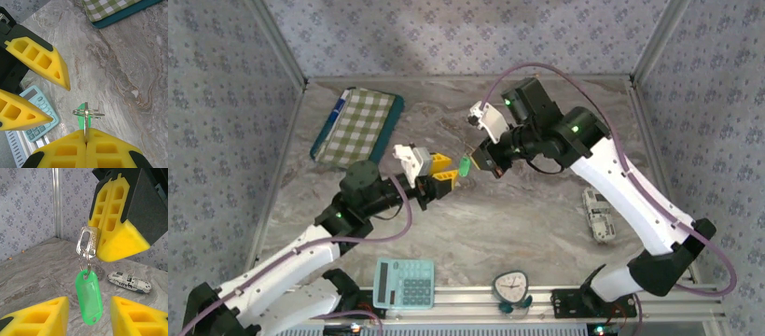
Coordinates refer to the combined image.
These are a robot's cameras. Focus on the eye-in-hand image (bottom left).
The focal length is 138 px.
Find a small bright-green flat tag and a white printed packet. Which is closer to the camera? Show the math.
Small bright-green flat tag: pixel (89, 297), depth ≈ 11.1 cm
White printed packet: pixel (129, 282), depth ≈ 49.3 cm
Compare the depths: 11.1 < 49.3
Closer to the camera: small bright-green flat tag
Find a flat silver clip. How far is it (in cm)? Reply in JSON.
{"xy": [90, 242], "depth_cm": 10.7}
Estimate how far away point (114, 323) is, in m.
0.08
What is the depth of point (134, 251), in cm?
10.8
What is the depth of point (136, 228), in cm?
9.6
